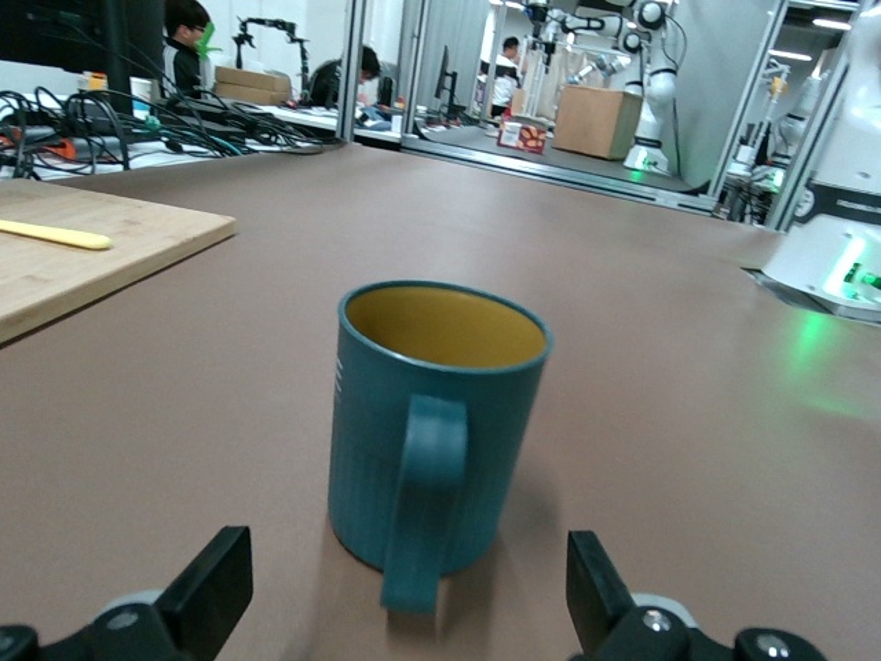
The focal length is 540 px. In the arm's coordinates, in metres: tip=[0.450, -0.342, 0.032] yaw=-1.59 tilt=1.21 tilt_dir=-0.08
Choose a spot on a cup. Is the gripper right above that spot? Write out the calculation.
Cup: pixel (408, 368)
Spot straight below the gripper: (411, 538)
Gap right in the image ≈ -0.007 m
Gap up in the image ≈ 0.024 m
Image right, in the arm's axes = (cos(yaw), sin(yaw)) = (cos(-1.59), sin(-1.59)) = (-0.019, -1.000)
Image up, in the arm's axes = (-sin(yaw), cos(yaw)) = (1.000, -0.019)
Move = gap right × image right + gap up × image up = -0.007 × (-0.019, -1.000) + 0.024 × (1.000, -0.019) = (0.024, 0.007) m
Goal = tip + move = (0.450, -0.342) + (0.024, 0.007) = (0.474, -0.335) m
Distance to move = √(0.024² + 0.007²) = 0.025 m
Lined up (within 0.02 m)? 0.025 ≥ 0.02, so no
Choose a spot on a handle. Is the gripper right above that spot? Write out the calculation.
Handle: pixel (435, 444)
Spot straight below the gripper: (411, 538)
Gap right in the image ≈ 0.003 m
Gap up in the image ≈ 0.003 m
Image right, in the arm's axes = (cos(yaw), sin(yaw)) = (cos(-1.59), sin(-1.59)) = (-0.019, -1.000)
Image up, in the arm's axes = (-sin(yaw), cos(yaw)) = (1.000, -0.019)
Move = gap right × image right + gap up × image up = 0.003 × (-0.019, -1.000) + 0.003 × (1.000, -0.019) = (0.003, -0.003) m
Goal = tip + move = (0.450, -0.342) + (0.003, -0.003) = (0.453, -0.345) m
Distance to move = √(0.003² + (-0.003)²) = 0.004 m
Lined up (within 0.02 m)? 0.004 < 0.02, so yes
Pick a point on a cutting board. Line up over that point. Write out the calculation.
Cutting board: pixel (47, 278)
Spot straight below the gripper: (411, 538)
Gap right in the image ≈ -0.252 m
Gap up in the image ≈ 0.215 m
Image right, in the arm's axes = (cos(yaw), sin(yaw)) = (cos(-1.59), sin(-1.59)) = (-0.019, -1.000)
Image up, in the arm's axes = (-sin(yaw), cos(yaw)) = (1.000, -0.019)
Move = gap right × image right + gap up × image up = -0.252 × (-0.019, -1.000) + 0.215 × (1.000, -0.019) = (0.220, 0.248) m
Goal = tip + move = (0.450, -0.342) + (0.220, 0.248) = (0.670, -0.094) m
Distance to move = √(0.220² + 0.248²) = 0.332 m
Lined up before moving (within 0.02 m)? 0.332 ≥ 0.02, so no
